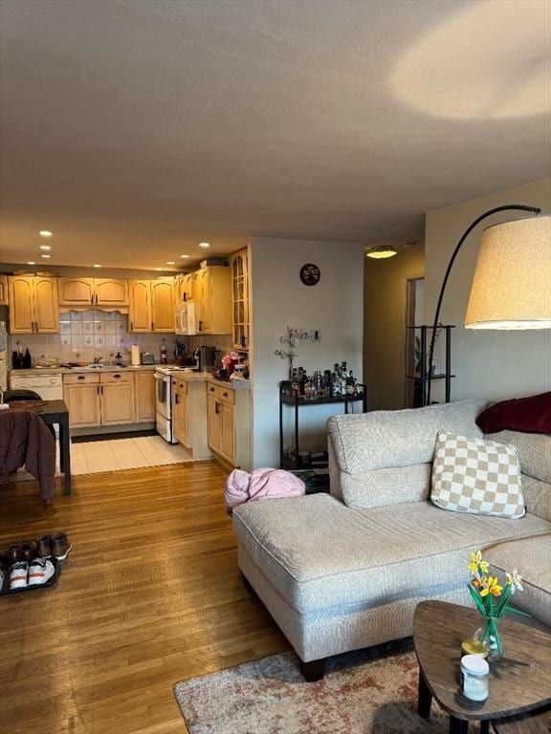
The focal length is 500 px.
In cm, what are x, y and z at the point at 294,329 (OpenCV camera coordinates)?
(19, -38, 503)

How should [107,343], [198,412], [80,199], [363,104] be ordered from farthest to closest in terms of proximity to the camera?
[107,343] → [198,412] → [80,199] → [363,104]

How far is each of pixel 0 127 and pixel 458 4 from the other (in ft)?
6.13

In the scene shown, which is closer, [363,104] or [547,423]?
[363,104]

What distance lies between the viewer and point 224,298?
5.79m

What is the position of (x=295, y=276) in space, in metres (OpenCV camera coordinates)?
(0.20, -0.91, 5.01)

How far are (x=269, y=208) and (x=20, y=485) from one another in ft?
11.2

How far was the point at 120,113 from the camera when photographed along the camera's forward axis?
202 centimetres

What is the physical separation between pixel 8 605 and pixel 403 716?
206cm

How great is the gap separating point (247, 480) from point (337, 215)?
217 centimetres

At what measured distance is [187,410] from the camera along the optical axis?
5.62 metres

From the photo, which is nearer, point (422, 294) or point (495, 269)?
point (495, 269)

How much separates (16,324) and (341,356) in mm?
4331

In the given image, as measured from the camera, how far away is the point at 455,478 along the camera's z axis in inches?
107

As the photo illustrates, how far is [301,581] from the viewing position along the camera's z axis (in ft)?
6.50

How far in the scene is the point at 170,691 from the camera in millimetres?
2016

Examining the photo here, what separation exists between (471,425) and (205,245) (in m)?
3.21

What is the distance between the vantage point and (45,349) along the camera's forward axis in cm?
706

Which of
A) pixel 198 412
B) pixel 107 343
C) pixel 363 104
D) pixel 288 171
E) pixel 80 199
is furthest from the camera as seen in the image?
pixel 107 343

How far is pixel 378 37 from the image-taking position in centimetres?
151

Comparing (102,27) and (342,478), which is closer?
(102,27)

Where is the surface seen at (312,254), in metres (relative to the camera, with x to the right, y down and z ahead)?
(0.38, -1.14, 5.07)

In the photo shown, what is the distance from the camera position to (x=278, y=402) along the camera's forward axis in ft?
16.4
